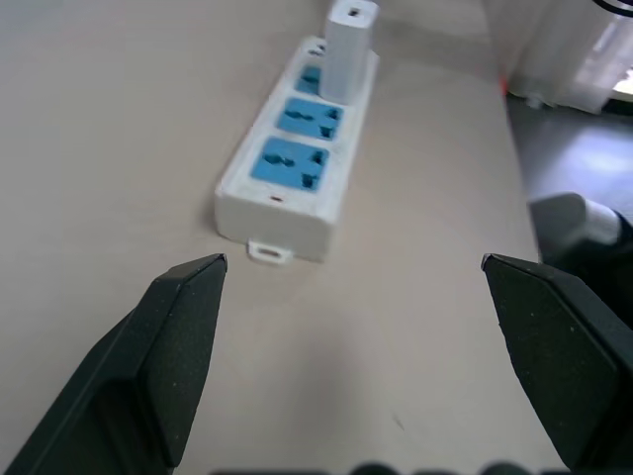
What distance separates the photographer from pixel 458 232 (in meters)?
0.209

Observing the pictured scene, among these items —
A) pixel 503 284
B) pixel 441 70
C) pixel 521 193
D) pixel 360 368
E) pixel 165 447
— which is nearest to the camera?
pixel 165 447

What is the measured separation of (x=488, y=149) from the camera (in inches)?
10.16

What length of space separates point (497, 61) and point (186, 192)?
0.295 m

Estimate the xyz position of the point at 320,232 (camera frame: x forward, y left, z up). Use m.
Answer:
(0.174, -0.002, 0.003)

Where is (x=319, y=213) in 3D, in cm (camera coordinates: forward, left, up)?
(16.8, -0.2, 1.1)

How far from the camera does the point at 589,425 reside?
0.064 meters

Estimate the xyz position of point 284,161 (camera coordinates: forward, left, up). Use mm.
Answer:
(187, 15, 37)

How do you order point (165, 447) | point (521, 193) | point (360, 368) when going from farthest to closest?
1. point (521, 193)
2. point (360, 368)
3. point (165, 447)

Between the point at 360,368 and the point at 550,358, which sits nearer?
the point at 550,358

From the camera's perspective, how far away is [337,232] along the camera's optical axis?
0.201 metres

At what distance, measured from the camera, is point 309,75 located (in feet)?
0.772

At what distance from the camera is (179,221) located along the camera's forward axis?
7.52 inches

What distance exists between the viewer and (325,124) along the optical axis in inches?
8.14

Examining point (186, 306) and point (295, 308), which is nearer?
point (186, 306)

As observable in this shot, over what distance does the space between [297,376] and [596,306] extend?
4.28 inches

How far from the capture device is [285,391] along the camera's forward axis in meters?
0.147

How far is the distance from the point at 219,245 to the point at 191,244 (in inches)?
0.50

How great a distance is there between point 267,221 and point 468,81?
0.230m

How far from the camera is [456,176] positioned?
0.236 metres

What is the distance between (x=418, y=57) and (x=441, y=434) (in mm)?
292
